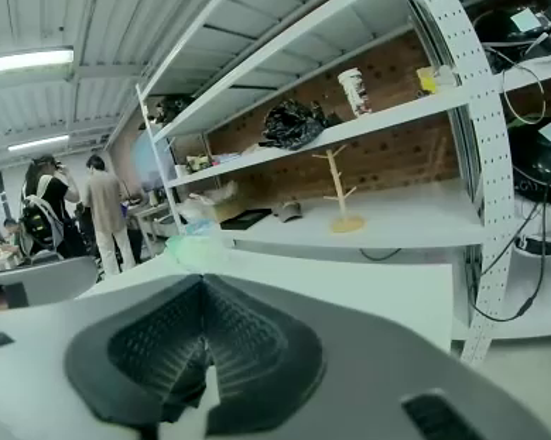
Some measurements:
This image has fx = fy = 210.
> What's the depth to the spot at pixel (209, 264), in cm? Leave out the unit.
53
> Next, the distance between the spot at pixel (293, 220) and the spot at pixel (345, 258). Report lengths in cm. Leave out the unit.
54
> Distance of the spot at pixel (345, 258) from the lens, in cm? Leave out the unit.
153
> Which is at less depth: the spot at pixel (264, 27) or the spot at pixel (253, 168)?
spot at pixel (264, 27)
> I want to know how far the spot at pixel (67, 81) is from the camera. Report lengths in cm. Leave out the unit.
123
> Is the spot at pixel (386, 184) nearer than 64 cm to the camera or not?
no
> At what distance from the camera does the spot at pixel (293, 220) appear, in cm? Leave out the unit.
125
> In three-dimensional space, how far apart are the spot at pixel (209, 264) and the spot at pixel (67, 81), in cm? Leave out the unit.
261
